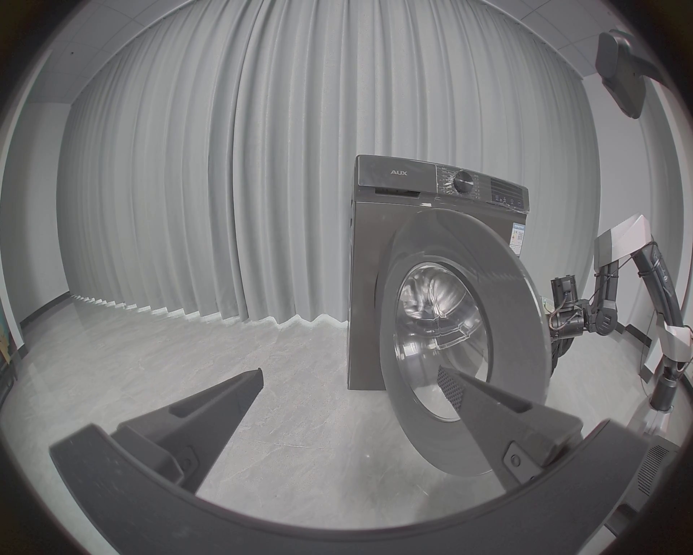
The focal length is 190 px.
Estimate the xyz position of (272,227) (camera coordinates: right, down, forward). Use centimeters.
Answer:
(-39.9, -27.1, 96.5)

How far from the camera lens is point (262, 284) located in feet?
3.653

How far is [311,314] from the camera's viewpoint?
1154mm

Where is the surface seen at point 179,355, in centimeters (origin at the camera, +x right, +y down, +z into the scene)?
(-91.5, 43.2, 77.7)

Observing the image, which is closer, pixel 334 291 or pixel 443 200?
pixel 443 200

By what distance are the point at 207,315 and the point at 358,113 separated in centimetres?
159.3

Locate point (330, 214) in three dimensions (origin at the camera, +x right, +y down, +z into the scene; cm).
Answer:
(-8.1, -33.7, 97.7)

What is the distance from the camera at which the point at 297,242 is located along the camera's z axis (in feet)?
3.327

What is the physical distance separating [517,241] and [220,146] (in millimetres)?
1436

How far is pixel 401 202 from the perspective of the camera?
46.6cm

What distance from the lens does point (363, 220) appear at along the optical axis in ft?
1.599

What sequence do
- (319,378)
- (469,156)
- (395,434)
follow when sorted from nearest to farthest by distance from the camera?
(395,434)
(319,378)
(469,156)

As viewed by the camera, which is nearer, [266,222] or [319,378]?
[319,378]

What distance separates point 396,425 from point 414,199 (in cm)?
74.9

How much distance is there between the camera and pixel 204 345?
88.9 cm

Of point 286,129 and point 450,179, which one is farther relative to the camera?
point 286,129

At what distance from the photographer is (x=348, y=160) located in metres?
0.880

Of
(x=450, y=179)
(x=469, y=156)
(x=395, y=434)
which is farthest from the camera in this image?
(x=469, y=156)

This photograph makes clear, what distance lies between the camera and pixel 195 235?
3.147 ft

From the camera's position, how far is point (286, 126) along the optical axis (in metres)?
0.814

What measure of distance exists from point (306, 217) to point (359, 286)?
23.35 inches

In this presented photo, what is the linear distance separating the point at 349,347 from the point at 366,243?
0.355 meters

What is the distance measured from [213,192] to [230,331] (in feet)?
2.766
